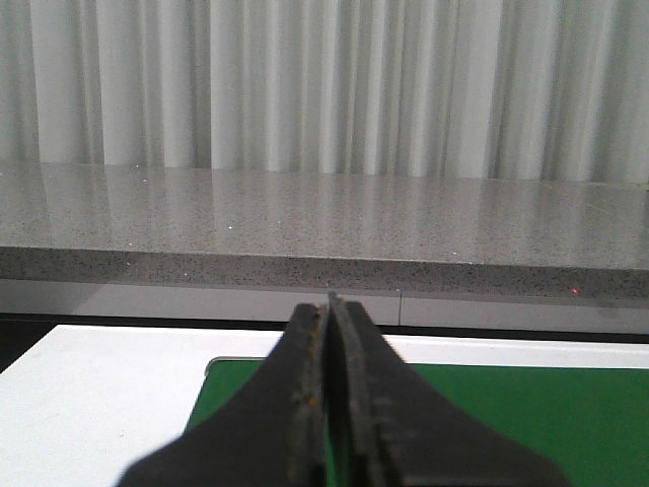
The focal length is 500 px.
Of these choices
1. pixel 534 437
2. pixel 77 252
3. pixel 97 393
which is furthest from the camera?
pixel 77 252

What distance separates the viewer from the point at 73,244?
0.61 metres

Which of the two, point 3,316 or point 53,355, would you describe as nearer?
point 53,355

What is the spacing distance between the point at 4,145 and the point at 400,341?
1095 mm

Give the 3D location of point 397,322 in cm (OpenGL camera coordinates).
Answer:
(8.8, -12.4, -60.9)

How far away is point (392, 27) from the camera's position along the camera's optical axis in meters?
1.11

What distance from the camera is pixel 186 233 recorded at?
66.2cm

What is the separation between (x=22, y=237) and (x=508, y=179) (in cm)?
99.7

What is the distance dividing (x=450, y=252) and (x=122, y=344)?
0.40m

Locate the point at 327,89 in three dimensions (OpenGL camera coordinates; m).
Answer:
(0.004, 0.296, -1.124)

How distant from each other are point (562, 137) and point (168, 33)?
93.4 centimetres

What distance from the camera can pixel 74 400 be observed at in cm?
46.5

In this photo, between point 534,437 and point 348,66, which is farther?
point 348,66

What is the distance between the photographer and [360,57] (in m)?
1.14

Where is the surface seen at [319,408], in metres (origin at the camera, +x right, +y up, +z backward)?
(-0.001, -0.030, -0.079)

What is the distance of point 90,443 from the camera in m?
0.41

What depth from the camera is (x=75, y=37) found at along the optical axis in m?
1.15

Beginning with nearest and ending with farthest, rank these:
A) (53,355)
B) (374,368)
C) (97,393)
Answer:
1. (374,368)
2. (97,393)
3. (53,355)

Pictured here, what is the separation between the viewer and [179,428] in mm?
430

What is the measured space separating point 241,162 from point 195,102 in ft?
0.58

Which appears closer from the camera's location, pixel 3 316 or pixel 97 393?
pixel 97 393

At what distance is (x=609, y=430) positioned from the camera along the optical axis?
0.34 meters

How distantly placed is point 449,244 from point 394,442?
0.60 meters
